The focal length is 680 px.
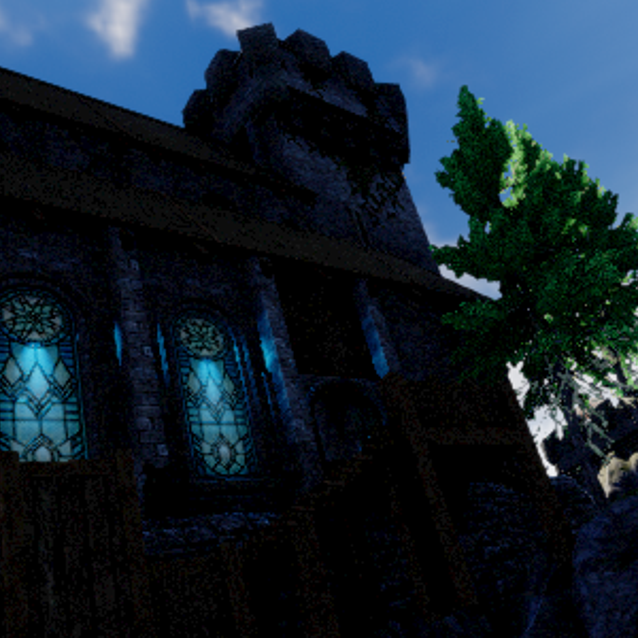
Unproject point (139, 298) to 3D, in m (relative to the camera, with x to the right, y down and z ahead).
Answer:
(-3.19, -0.34, 13.69)

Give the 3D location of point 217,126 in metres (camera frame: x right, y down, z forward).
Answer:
(-3.77, -7.72, 29.40)

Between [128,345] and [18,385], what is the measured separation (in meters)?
1.79

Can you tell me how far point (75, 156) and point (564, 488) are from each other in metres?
15.5

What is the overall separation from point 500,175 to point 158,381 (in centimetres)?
1108

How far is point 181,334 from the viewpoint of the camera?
14359 mm

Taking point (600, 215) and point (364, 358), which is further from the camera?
point (600, 215)

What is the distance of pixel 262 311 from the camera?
15.3 meters

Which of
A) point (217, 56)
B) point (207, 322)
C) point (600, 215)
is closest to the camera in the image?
point (207, 322)

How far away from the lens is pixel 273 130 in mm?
26564

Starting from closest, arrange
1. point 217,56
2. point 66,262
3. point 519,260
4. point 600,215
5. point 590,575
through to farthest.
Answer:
point 590,575
point 66,262
point 519,260
point 600,215
point 217,56

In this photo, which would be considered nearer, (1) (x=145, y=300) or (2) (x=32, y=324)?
(2) (x=32, y=324)

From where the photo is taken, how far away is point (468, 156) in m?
18.0

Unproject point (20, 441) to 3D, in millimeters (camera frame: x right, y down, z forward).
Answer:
(-4441, 1919, 11582)

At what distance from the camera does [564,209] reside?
1713cm

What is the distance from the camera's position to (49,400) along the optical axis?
40.0ft

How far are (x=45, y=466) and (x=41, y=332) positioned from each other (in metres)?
6.24

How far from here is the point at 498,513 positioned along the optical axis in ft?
50.2

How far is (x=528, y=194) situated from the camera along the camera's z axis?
53.0 feet

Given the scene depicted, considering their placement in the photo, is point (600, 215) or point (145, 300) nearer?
point (145, 300)

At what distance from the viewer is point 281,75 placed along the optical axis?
26.6 metres

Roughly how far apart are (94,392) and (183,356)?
1985mm

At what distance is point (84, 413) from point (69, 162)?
9.19 meters
